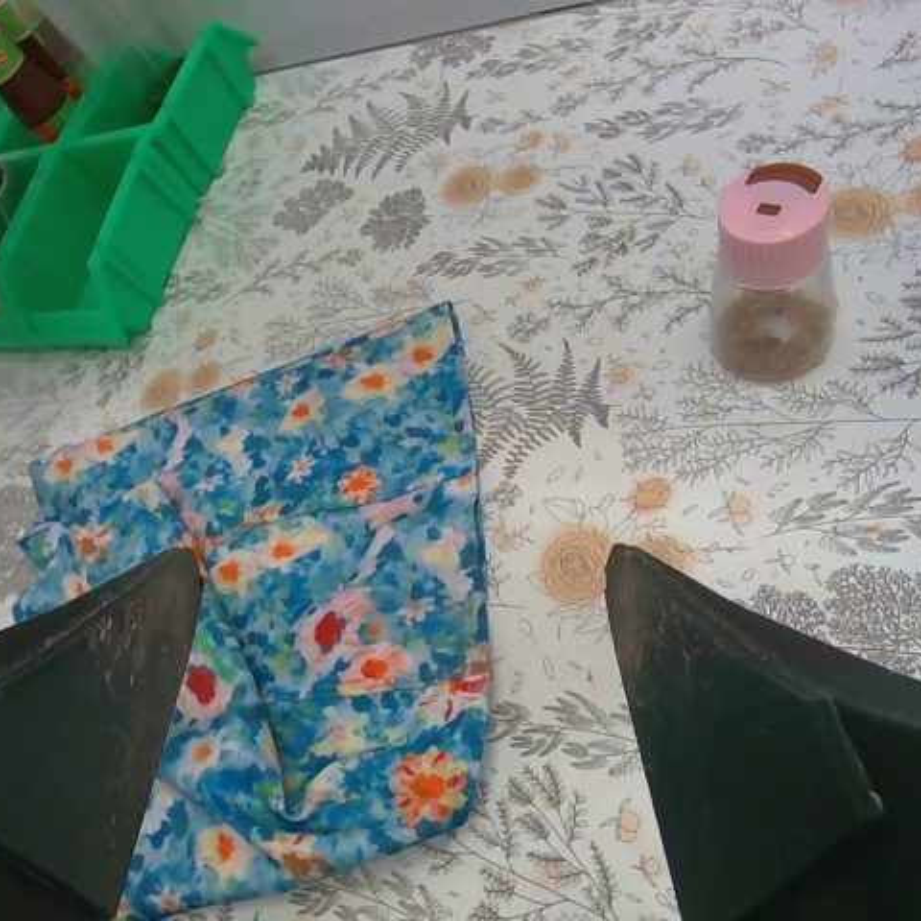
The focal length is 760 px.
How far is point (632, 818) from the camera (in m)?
0.348
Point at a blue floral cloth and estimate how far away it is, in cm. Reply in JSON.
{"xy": [323, 749], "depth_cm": 41.6}
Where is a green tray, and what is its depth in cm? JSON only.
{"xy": [165, 144], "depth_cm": 63.9}
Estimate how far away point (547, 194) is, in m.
0.534
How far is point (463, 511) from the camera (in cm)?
42.7
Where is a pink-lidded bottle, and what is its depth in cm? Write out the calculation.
Pixel: (776, 298)
Edges: (716, 271), (831, 271)
Span in pixels = 831 - 716 = 115 px
True span ≈ 5.2 cm
Depth = focal length × true span / span in pixels = 760 × 5.2 / 115 = 34.4 cm
